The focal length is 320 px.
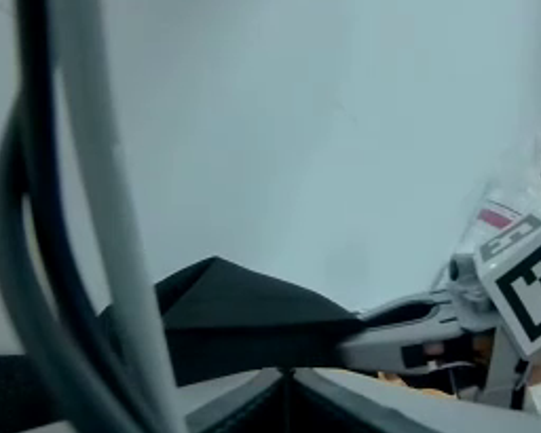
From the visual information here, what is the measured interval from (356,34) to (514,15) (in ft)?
2.755

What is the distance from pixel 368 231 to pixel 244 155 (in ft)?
1.258

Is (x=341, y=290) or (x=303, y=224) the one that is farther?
(x=341, y=290)

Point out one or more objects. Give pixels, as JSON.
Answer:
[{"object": "grey cable", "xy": [91, 102]}]

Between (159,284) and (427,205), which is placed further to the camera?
(427,205)

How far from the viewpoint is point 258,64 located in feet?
1.011

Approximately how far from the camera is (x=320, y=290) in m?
0.614

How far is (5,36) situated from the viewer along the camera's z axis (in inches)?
6.45

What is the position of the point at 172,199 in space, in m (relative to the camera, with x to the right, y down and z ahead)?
(-0.100, -0.017, 0.316)

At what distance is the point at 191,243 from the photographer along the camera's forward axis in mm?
358

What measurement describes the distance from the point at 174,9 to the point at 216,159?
151 mm

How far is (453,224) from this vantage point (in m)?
1.090

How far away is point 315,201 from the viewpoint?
477mm

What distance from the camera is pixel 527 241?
172 mm

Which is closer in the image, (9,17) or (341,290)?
(9,17)

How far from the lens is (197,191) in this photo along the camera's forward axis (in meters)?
0.333

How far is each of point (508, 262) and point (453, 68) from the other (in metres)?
0.599

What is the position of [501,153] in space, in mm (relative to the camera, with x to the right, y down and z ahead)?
(1031, -284, 1217)
